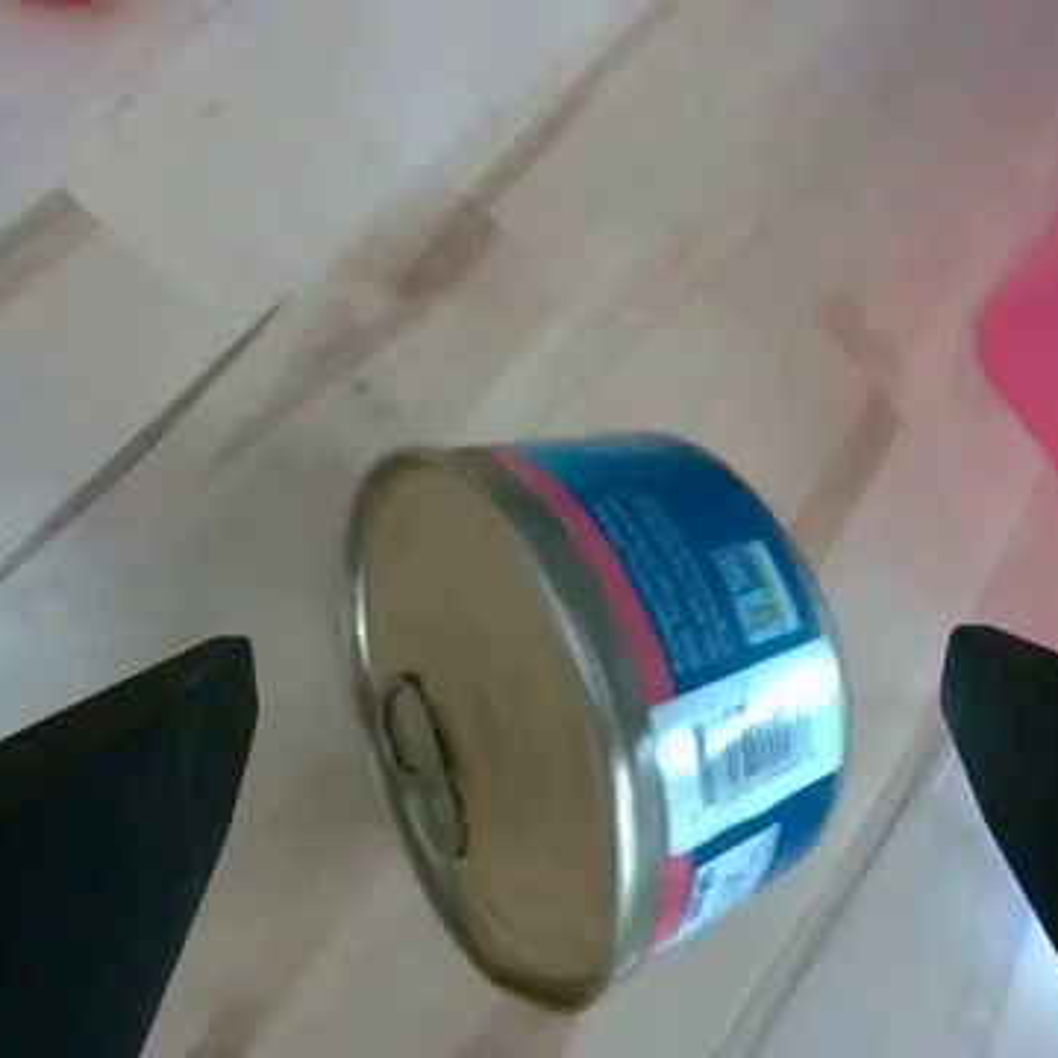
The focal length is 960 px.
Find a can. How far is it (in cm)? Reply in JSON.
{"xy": [606, 706], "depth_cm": 11.1}
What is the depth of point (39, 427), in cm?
17.1
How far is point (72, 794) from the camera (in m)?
0.071
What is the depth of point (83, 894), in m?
0.073
